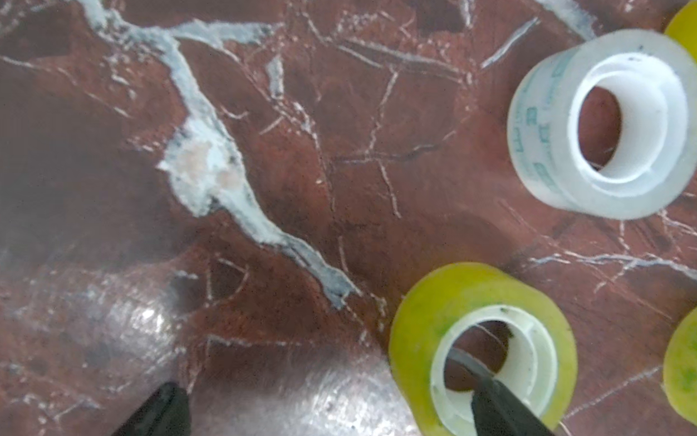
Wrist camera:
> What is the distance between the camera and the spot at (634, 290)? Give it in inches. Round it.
5
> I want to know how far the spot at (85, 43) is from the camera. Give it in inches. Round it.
4
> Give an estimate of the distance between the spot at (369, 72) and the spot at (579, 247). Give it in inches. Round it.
3
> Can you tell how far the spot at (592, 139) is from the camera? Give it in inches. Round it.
5
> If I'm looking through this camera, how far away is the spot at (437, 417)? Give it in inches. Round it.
4
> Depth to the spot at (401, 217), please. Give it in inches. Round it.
4
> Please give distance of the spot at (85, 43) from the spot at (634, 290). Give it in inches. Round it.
7
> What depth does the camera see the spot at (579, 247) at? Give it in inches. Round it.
5
